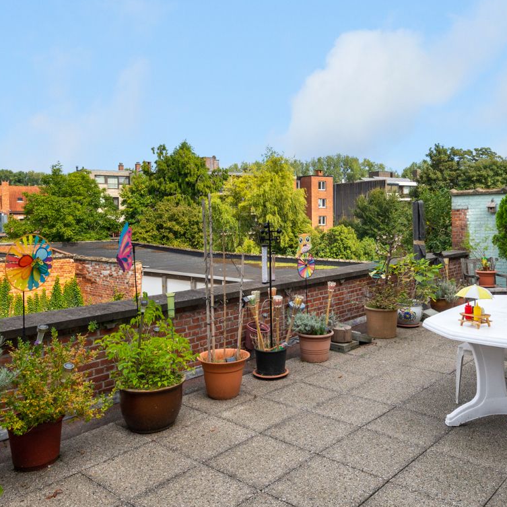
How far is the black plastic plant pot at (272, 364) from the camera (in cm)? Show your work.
Edge pixels: (253, 371), (288, 371)
Real span ≈ 31.6 cm
Span in pixels = 288 - 253 = 35 px
Focal length ≈ 510 px
Depth = focal length · real span / span in pixels = 510 · 31.6 / 35 = 460.5 cm
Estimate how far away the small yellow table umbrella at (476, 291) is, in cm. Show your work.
Edge pixels: (455, 294), (490, 292)
Real span ≈ 27.9 cm
Span in pixels = √((490 - 455)² + (294 - 292)²) = 35 px
Depth = focal length · real span / span in pixels = 510 · 27.9 / 35 = 406.5 cm
